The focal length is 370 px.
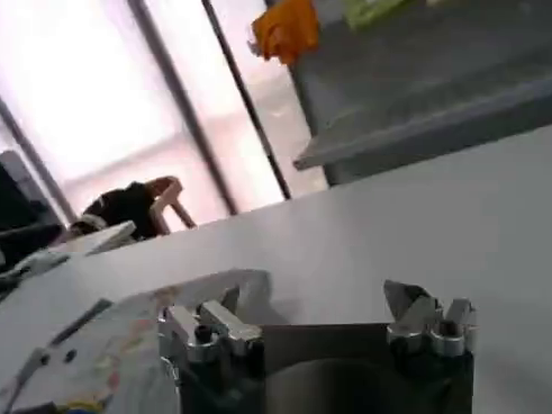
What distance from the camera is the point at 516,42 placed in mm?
1148

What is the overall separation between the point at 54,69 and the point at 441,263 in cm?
240.3

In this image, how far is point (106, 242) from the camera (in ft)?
3.167

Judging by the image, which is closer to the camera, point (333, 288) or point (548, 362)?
point (548, 362)

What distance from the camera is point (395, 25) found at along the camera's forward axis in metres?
1.248

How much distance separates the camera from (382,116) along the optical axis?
3.995 feet

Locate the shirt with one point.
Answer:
(110,350)

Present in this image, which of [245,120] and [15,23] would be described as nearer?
[245,120]

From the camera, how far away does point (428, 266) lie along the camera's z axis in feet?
0.998

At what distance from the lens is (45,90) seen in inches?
87.08

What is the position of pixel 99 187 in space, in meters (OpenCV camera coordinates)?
(-1.097, -0.121, 2.409)

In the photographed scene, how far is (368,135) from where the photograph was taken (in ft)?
3.547

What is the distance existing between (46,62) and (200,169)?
1017 millimetres

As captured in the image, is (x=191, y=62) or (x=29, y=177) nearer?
(x=191, y=62)

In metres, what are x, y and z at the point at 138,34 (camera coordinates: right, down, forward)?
(-0.659, -0.833, 1.861)

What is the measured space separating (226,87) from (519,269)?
5.663 feet

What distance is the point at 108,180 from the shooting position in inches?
92.90

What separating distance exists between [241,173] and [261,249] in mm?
1533
